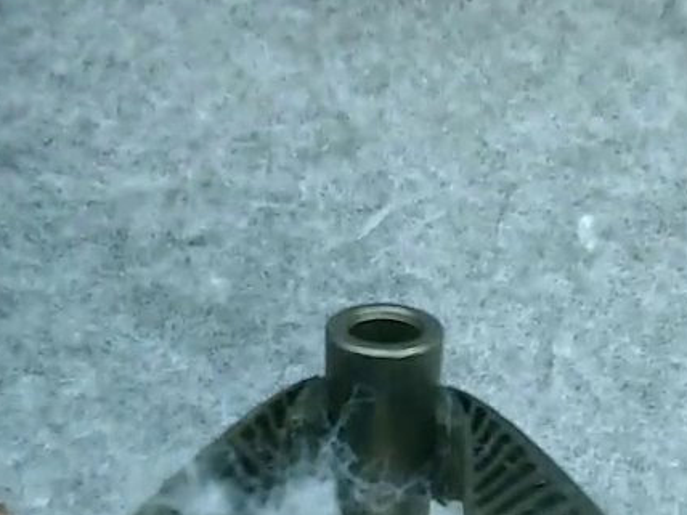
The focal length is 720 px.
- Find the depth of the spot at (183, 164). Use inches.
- 7.5 inches
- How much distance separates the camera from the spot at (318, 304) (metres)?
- 0.180 metres
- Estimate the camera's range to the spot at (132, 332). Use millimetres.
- 183 millimetres
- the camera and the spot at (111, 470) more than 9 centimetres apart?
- yes
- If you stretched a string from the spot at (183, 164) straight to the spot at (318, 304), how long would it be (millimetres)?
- 50 millimetres
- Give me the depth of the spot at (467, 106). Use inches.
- 7.3 inches
